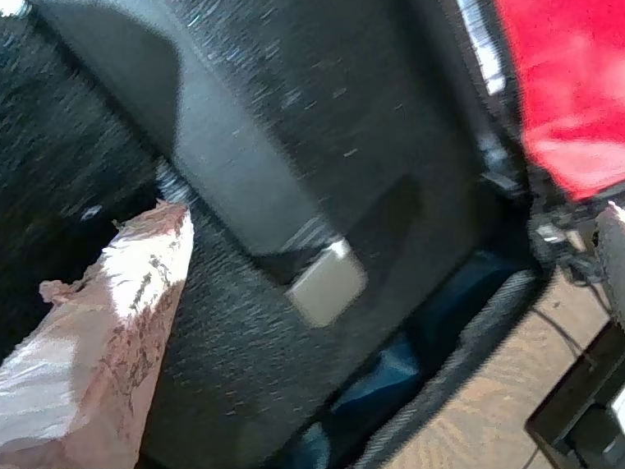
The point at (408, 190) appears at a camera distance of 191 millimeters.
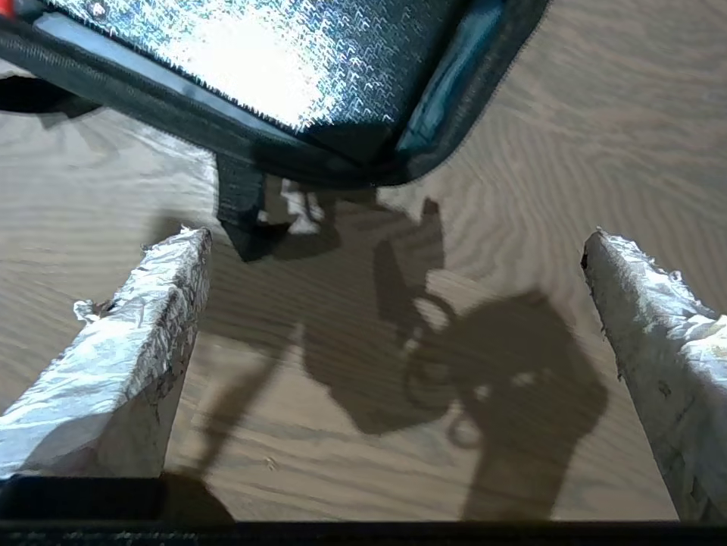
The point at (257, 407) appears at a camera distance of 411 millimeters.
